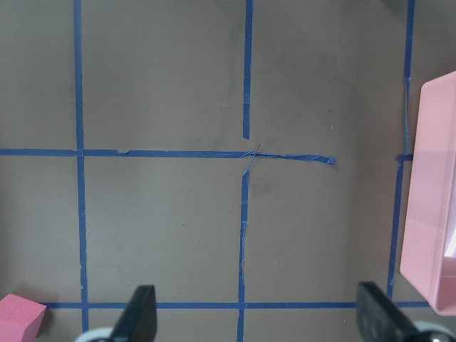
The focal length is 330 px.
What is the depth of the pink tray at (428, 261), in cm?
45.6
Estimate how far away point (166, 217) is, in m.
0.498
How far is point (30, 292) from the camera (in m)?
0.505
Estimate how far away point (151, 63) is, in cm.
47.1
